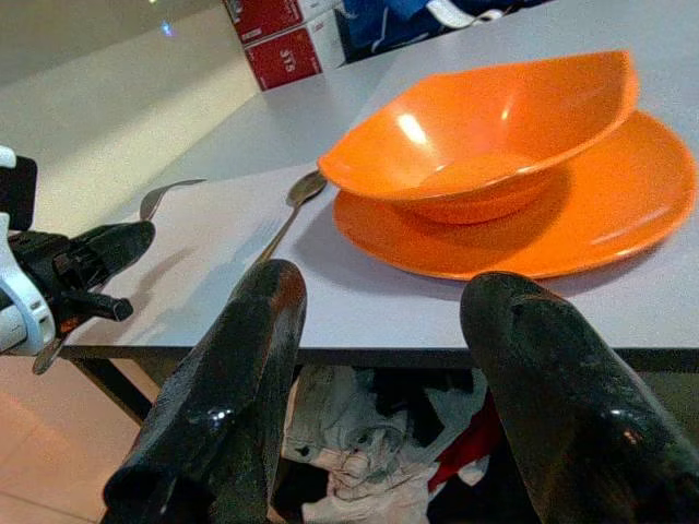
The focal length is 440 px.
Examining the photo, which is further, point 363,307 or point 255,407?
point 363,307

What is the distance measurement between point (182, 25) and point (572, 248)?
0.79 meters

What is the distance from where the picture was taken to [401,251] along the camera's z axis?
0.27 metres

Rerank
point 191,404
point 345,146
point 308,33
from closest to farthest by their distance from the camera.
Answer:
point 191,404 < point 345,146 < point 308,33

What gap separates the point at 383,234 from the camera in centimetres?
29.0

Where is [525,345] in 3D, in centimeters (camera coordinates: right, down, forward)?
(2.9, 1.4, 7.2)

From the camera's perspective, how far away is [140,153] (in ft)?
2.18

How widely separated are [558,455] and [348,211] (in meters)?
0.27

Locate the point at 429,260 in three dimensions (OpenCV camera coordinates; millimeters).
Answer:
(48, 2, 259)

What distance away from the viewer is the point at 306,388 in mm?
714

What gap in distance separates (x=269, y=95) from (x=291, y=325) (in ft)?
2.76

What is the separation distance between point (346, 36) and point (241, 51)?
0.706 ft

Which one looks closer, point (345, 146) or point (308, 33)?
point (345, 146)

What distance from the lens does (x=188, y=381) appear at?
0.06 meters

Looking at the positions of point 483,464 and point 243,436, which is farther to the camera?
point 483,464

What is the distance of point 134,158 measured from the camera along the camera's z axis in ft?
2.14

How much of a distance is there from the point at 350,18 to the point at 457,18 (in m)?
0.22

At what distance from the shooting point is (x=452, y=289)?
0.24 m

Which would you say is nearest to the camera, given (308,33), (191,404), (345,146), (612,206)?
(191,404)

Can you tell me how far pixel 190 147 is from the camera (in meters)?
0.76

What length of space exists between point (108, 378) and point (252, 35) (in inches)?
26.92

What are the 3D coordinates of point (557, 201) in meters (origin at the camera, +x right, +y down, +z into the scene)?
(0.123, -0.033, 0.259)

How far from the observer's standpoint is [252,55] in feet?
2.90
